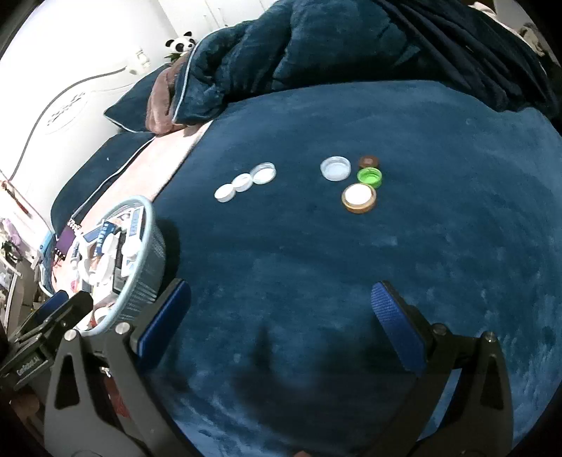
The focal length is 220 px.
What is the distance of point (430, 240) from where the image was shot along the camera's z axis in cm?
17.7

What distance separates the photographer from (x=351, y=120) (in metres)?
0.357

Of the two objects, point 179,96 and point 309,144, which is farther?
point 179,96

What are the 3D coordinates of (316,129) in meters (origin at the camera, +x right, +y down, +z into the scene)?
(0.074, -0.179, 0.376)

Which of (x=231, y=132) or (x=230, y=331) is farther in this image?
(x=231, y=132)

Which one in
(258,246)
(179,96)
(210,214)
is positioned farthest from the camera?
(179,96)

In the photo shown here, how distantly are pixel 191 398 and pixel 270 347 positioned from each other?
11.0 centimetres

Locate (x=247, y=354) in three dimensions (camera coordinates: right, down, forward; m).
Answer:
(-0.029, 0.124, 0.177)

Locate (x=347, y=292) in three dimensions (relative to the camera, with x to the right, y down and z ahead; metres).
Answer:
(0.064, 0.062, 0.183)

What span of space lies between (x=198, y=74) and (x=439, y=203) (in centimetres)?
75.9

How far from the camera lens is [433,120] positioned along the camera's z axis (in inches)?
11.04

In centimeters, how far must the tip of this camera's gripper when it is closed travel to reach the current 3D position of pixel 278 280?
9.1

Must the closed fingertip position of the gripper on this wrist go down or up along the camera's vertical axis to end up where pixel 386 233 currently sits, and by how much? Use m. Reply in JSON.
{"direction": "up", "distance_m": 0.027}

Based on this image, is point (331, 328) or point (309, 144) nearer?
point (331, 328)

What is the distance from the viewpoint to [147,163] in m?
0.638

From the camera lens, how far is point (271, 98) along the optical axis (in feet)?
1.884

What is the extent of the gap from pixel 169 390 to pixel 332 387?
17.9 cm

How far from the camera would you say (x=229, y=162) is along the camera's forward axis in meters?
0.415

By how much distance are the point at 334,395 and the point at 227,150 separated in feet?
1.549

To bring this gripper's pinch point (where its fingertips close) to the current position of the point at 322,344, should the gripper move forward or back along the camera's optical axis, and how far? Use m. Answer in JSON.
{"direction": "forward", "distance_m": 0.033}

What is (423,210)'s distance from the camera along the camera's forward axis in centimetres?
20.0

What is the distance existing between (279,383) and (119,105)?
52.90 inches

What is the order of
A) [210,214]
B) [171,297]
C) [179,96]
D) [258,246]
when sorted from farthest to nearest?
[179,96]
[210,214]
[258,246]
[171,297]

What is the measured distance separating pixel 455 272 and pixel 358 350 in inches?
4.57

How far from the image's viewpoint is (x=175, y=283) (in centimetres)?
10.0

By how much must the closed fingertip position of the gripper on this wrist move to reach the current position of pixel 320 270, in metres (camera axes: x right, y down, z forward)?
(0.042, 0.009, 0.078)

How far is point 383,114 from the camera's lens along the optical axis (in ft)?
1.101
